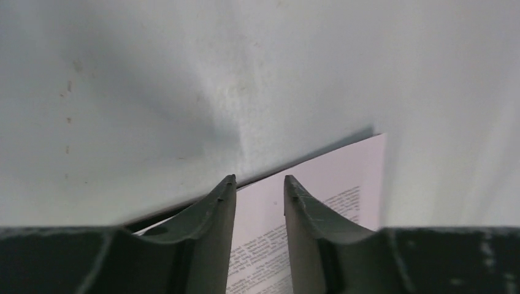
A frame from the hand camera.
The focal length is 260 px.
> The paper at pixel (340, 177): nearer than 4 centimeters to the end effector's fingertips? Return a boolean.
False
